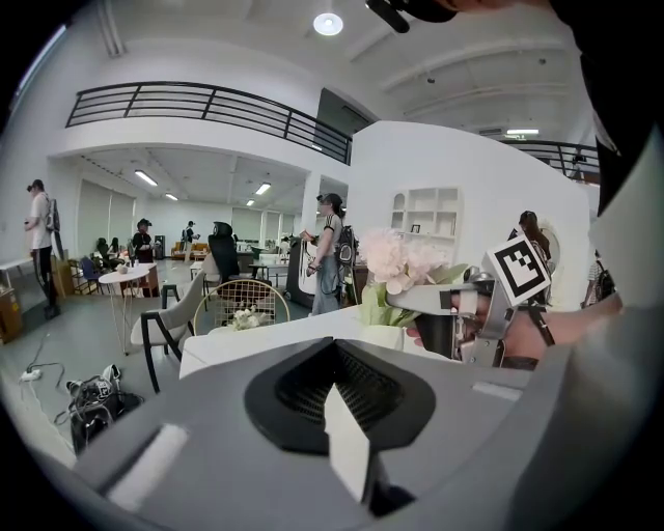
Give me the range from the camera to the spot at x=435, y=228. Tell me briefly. Somewhere near 191 cm.
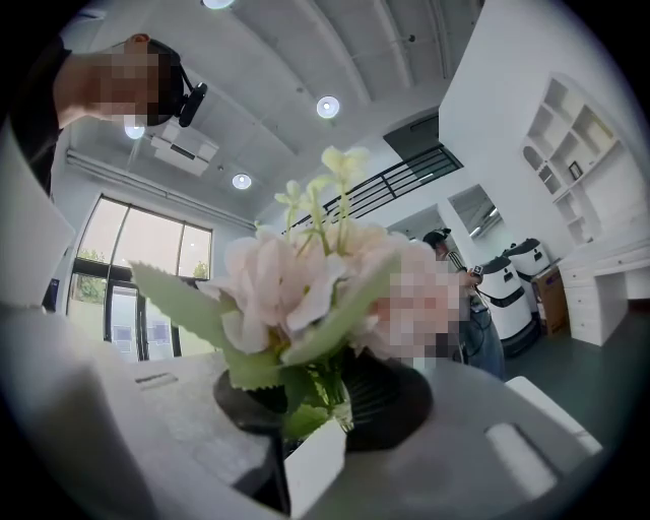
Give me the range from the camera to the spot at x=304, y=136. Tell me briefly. Somewhere near 412 cm.
